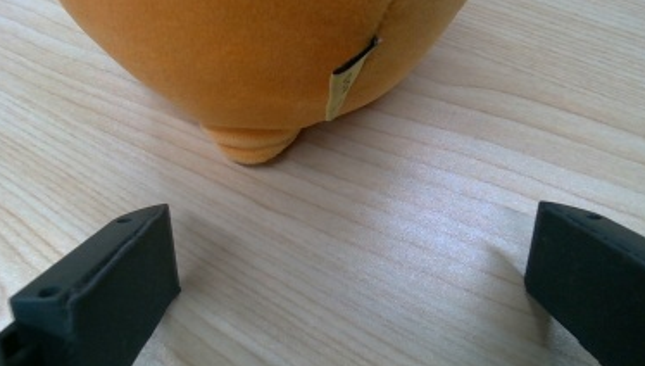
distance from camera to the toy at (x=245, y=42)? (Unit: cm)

6.8

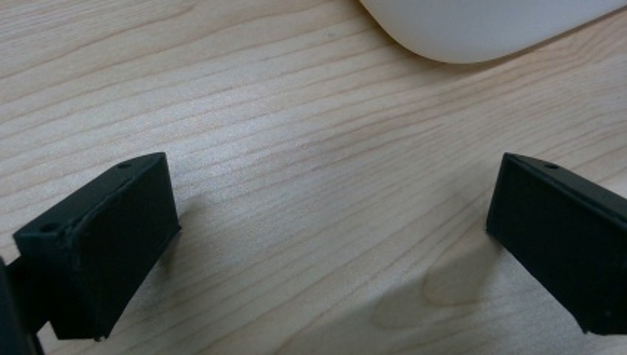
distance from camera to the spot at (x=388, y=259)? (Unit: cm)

9.5

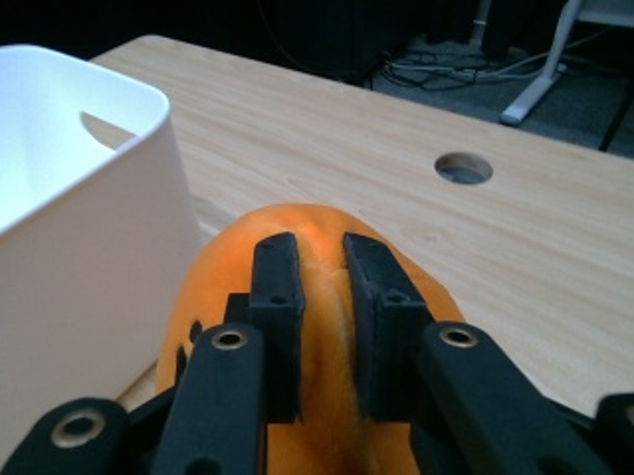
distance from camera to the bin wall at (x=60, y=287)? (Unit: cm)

17.1

